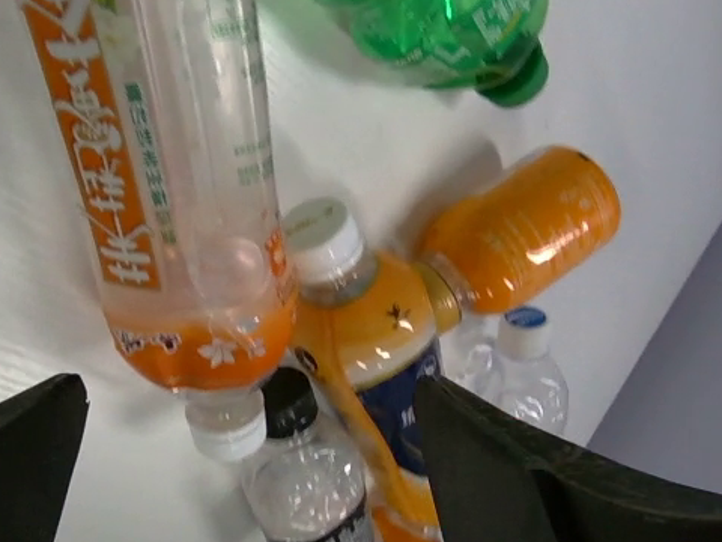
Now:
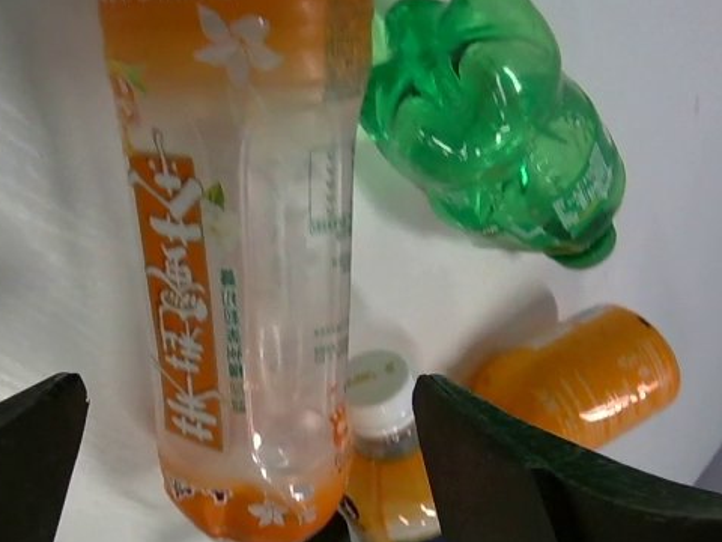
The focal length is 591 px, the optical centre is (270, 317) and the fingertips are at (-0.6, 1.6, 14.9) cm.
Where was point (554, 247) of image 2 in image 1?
[482, 75]
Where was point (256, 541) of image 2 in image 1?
[210, 384]
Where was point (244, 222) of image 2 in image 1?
[140, 25]
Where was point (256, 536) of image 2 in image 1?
[209, 379]
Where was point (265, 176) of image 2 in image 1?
out of view
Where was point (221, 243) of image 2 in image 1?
[120, 53]
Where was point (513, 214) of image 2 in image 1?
[435, 34]
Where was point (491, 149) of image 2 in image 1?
out of view
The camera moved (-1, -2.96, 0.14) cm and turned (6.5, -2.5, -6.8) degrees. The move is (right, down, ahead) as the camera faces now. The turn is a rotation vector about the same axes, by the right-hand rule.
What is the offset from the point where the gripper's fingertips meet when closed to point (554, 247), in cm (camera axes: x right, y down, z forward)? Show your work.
Same point in image 1: (482, 75)
Lens distortion: small
Corrected for the turn = (482, 75) rotated by (-6.5, 2.5, 6.8) degrees = (526, 174)
Disparity in y = 174 - 247 = -73 px
Pixels from centre = 174 - 317 = -143 px
Depth = (focal length × move down - pixels from centre × move ahead) / disparity = (591 × (-2.96) - (-143) × 0.14) / (-73) = (-1749.36 - (-20.02)) / (-73) = -1729.34 / (-73) = 23.7 cm
Right of the camera = (x - centre x) × depth / focal length = (554 - 270) × 23.7 / 591 = 11.4 cm
Down from the camera = (y - centre y) × depth / focal length = (247 - 317) × 23.7 / 591 = -2.8 cm
Offset = (right, down, depth) - fingertips = (11.4, -2.8, 23.7) - (-0.6, 1.6, 14.9) = (12.0, -4.4, 8.8) cm
Between the fingers? no
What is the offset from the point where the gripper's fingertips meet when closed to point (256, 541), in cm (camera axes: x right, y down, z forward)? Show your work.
Same point in image 1: (210, 384)
Lens distortion: small
Corrected for the turn = (210, 384) rotated by (-6.5, 2.5, 6.8) degrees = (223, 446)
Disparity in y = 446 - 541 = -95 px
Pixels from centre = 446 - 317 = 129 px
Depth = (focal length × move down - pixels from centre × move ahead) / disparity = (591 × (-2.96) - 129 × 0.14) / (-95) = (-1749.36 - 18.06) / (-95) = -1767.42 / (-95) = 18.6 cm
Right of the camera = (x - centre x) × depth / focal length = (256 - 270) × 18.6 / 591 = -0.4 cm
Down from the camera = (y - centre y) × depth / focal length = (541 - 317) × 18.6 / 591 = 7.0 cm
Offset = (right, down, depth) - fingertips = (-0.4, 7.0, 18.6) - (-0.6, 1.6, 14.9) = (0.2, 5.4, 3.7) cm
Between the fingers? no
